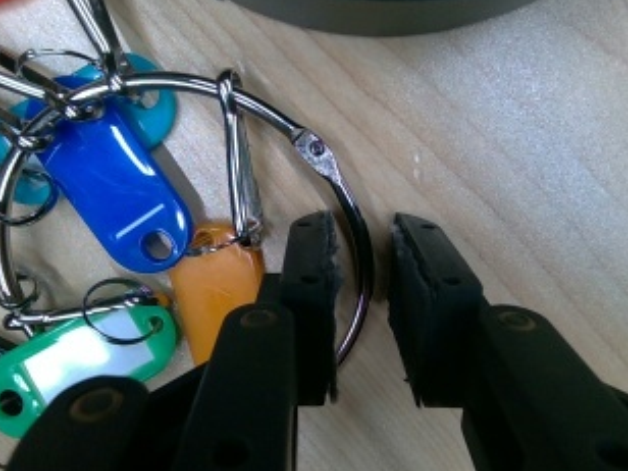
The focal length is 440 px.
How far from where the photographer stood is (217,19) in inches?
3.83

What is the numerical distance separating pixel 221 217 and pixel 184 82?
31 mm

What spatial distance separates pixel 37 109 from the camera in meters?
0.099

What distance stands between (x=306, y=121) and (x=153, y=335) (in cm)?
6.4

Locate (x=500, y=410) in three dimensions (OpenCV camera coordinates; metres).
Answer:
(0.026, 0.024, 0.061)

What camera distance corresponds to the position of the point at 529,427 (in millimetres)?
53

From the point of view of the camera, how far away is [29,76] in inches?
3.87

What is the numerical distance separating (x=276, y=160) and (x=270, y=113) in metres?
0.011

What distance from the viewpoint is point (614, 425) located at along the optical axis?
50 mm

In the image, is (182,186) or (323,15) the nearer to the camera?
(323,15)

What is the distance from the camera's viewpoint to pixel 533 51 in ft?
0.317

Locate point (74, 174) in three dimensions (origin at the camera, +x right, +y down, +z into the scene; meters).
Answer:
(-0.054, -0.014, 0.101)

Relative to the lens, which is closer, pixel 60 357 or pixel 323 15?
pixel 323 15

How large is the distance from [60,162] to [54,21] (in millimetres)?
31

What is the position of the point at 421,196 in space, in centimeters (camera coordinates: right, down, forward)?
(2.5, -0.9, 10.5)

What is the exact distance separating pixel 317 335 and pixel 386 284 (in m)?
0.034

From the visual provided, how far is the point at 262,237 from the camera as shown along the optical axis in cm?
10.8

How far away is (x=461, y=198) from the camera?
10.4 cm

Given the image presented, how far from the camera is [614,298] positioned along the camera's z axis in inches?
4.28

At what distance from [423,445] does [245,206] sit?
0.263ft
